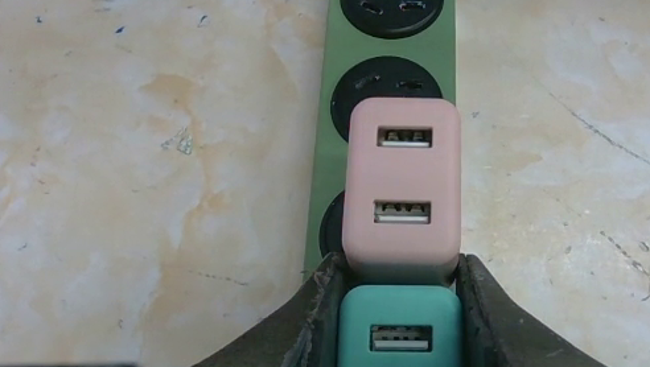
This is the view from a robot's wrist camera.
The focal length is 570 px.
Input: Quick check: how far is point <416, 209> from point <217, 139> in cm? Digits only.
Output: 12.1
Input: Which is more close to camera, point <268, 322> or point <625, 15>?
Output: point <268, 322>
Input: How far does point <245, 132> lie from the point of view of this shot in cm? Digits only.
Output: 22.4
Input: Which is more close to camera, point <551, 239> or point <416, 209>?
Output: point <416, 209>
